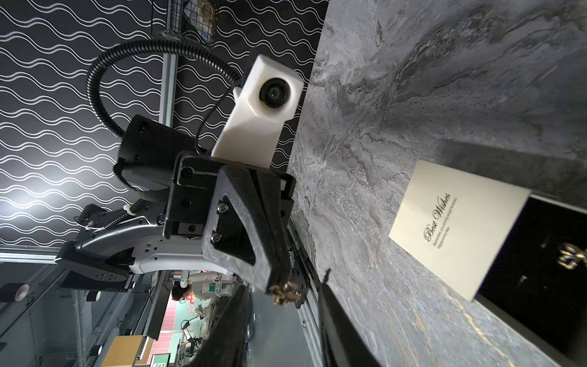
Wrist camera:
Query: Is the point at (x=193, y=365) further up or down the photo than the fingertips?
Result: The point at (x=193, y=365) is further down in the photo.
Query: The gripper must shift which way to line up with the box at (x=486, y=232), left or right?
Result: Going by the photo, right.
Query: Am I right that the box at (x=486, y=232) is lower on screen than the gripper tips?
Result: No.
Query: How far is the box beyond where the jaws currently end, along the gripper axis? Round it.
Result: About 2 inches, forward only.
